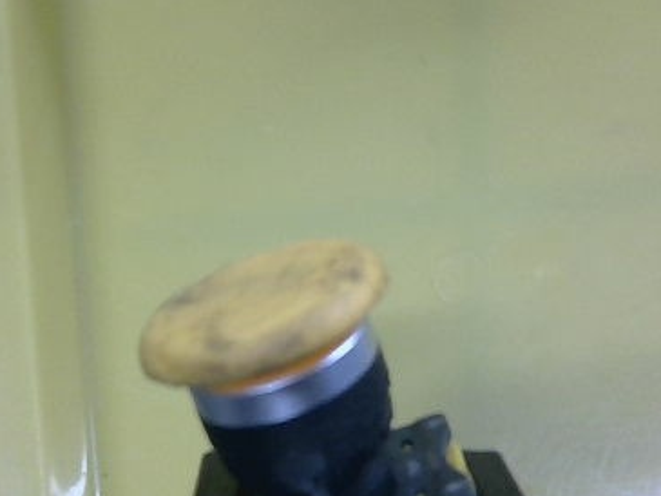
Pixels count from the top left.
Straight-line distance, the spot at pixel (250,203) to the spot at pixel (9,76), in metres? Just the number.
0.077
Assess if the spot at pixel (261,183) is at a larger distance from the camera than the spot at pixel (9,76). (yes/no)
Yes
Where along the depth axis is the spot at pixel (147,467), counting from the camera, in metres? Just the number.
0.259
how far apart the spot at pixel (582,140) and the spot at pixel (147,467)
(in metres) Just the number.
0.167
How far does the camera sit from the spot at pixel (582,140), in metres? Just the number.
0.260
Please report the distance between the lens and the spot at pixel (250,203). (in metres) Just the number.
0.244
